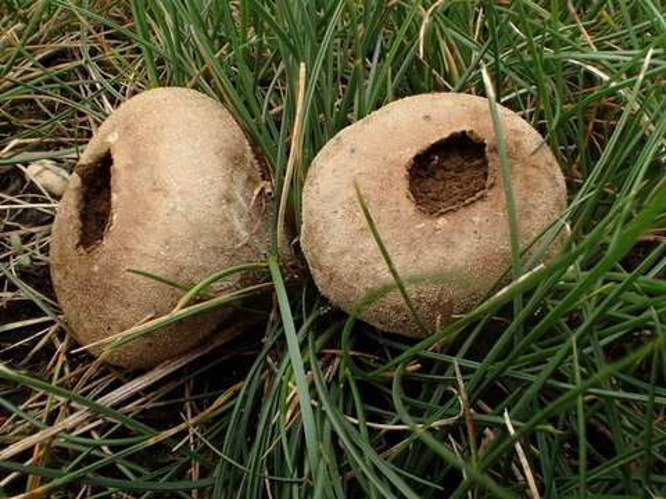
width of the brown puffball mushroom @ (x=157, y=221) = 4.3 cm
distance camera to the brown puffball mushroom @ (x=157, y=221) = 16.2 cm
